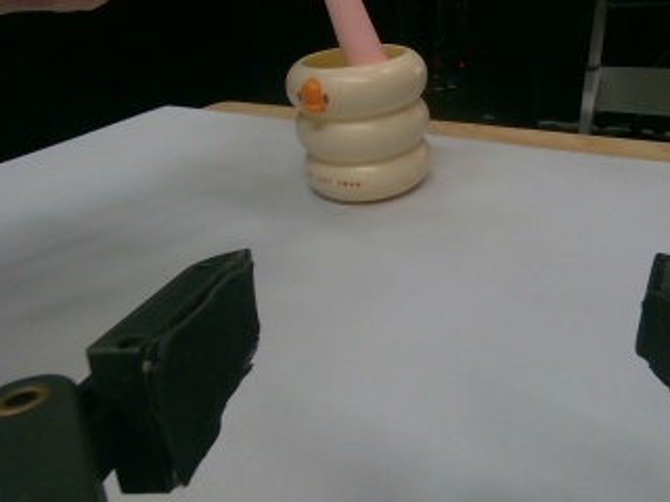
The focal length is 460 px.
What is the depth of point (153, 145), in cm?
51.1
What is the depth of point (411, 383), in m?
0.20
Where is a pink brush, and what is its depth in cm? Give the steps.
Location: (354, 28)
Edge pixels: (338, 37), (371, 23)
Size in pixels = √((371 - 338)² + (37 - 23)²) = 36 px
Physical size ≈ 2.6 cm
Distance = focal length × physical size / size in pixels = 460 × 2.6 / 36 = 33.2 cm
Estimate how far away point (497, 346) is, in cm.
21.5
